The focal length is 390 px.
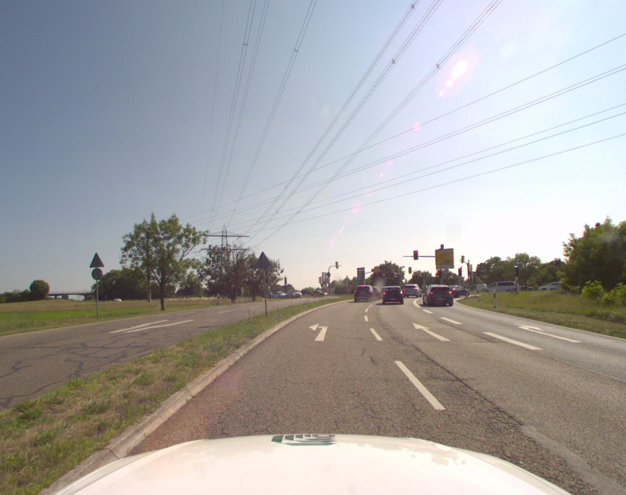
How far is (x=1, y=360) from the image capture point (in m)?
7.93

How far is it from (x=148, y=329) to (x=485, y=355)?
37.5 feet

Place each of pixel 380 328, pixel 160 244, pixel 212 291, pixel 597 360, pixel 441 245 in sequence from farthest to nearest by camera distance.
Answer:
pixel 441 245 > pixel 212 291 > pixel 160 244 > pixel 380 328 > pixel 597 360

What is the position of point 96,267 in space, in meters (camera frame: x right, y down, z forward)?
(-10.98, 1.00, 19.14)

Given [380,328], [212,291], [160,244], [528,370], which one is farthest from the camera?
[212,291]

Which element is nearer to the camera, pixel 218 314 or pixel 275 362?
pixel 275 362

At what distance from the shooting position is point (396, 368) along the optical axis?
22.6 ft

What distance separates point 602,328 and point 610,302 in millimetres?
8114

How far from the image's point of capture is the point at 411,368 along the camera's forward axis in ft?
22.7

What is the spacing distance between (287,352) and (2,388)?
515 cm

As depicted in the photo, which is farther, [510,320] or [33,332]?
[510,320]

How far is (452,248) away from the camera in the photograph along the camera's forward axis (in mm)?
54651

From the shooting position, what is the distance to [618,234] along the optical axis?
117 ft

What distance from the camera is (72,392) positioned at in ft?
15.9

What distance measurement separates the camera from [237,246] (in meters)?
41.4

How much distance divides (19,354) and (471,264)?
7060cm

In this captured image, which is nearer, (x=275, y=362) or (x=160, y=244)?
(x=275, y=362)

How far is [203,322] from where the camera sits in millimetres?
16417

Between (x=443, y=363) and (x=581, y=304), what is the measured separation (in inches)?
701

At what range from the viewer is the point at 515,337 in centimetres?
1088

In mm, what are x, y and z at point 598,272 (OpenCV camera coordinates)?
(27484, 2572, 38678)

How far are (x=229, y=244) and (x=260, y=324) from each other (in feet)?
92.1

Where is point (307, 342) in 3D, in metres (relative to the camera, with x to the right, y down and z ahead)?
(-0.19, 2.54, 10.27)
